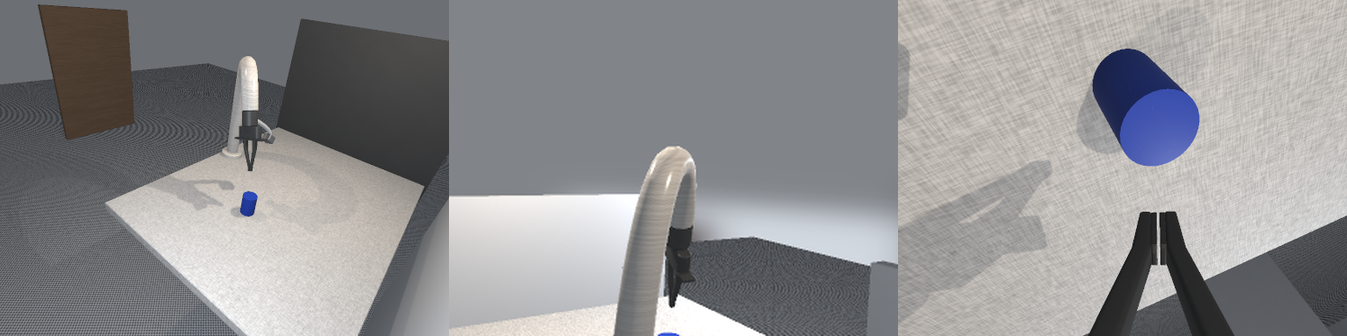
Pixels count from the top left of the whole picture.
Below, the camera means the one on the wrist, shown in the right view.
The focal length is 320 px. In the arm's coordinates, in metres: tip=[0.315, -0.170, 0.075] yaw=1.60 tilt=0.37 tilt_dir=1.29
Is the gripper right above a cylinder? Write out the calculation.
Cylinder: pixel (1144, 108)
Spot straight below the gripper: (1079, 75)
Offset right in the image ≈ 0.021 m
Offset up in the image ≈ 0.003 m
Image right, in the arm's axes = (cos(yaw), sin(yaw)) = (cos(1.60), sin(1.60)) = (-0.029, 1.000)
Image up, in the arm's axes = (-sin(yaw), cos(yaw)) = (-1.000, -0.029)
Move = offset right × image right + offset up × image up = 0.021 × (-0.029, 1.000) + 0.003 × (-1.000, -0.029) = (-0.004, 0.021) m
Target = tip + move = (0.315, -0.170) + (-0.004, 0.021) = (0.311, -0.149) m
Length of the move = √((-0.004)² + 0.021²) = 0.021 m
Lined up (within 0.02 m)? 0.021 ≥ 0.02, so no
